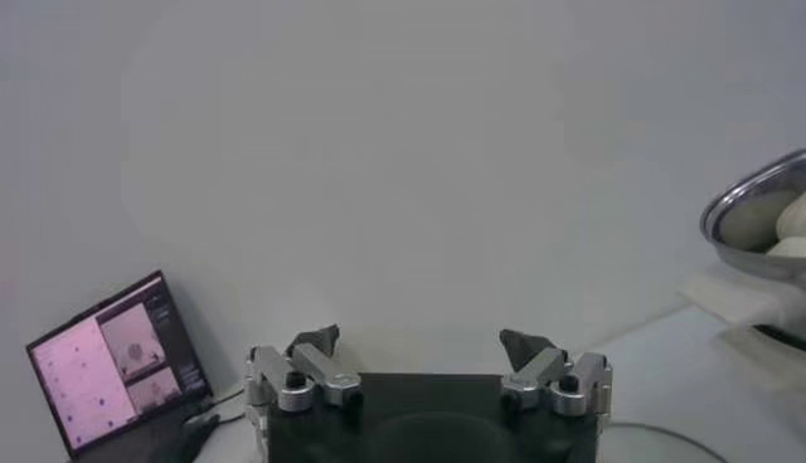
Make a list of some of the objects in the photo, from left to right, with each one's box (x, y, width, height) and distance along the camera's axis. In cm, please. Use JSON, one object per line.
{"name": "black laptop", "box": [26, 272, 184, 190], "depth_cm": 79.4}
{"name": "metal bowl", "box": [700, 150, 106, 129], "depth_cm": 40.4}

